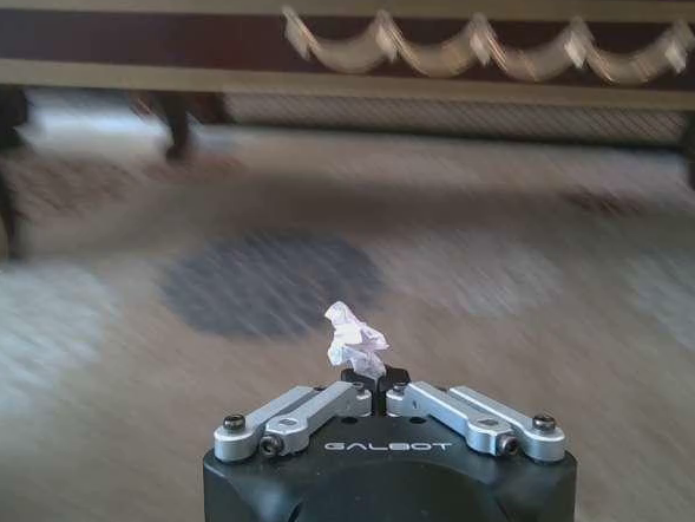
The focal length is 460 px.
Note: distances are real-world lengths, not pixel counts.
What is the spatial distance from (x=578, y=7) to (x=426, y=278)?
0.43m

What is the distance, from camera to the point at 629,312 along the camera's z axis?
707 mm

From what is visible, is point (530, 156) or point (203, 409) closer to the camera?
point (203, 409)

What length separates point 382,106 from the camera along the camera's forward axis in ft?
5.52

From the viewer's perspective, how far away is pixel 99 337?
62.2cm

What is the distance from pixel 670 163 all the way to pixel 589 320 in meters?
1.19

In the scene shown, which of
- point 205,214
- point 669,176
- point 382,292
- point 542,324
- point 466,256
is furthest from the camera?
point 669,176

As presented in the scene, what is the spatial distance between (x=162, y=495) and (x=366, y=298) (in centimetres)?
40.5

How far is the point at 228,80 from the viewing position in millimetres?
597

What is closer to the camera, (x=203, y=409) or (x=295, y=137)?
(x=203, y=409)

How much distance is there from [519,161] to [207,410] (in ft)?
4.34

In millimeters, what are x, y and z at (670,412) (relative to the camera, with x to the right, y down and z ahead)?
(372, 175, 520)

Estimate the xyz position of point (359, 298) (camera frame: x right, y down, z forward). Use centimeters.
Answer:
(1.9, 5.9, 73.0)

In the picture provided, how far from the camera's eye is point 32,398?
20.36 inches

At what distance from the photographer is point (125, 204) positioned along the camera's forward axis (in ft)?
3.52

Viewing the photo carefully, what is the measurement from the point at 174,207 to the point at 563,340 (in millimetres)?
854

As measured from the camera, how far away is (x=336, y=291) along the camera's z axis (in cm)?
74.8

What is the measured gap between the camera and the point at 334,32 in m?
0.55

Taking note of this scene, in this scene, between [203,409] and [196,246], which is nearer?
[203,409]

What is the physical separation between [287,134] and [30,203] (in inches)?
37.18

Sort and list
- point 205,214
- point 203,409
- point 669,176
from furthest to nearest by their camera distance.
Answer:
point 669,176
point 205,214
point 203,409

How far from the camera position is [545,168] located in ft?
4.72

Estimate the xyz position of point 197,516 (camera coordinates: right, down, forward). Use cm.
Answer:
(-13.1, 22.4, 39.7)
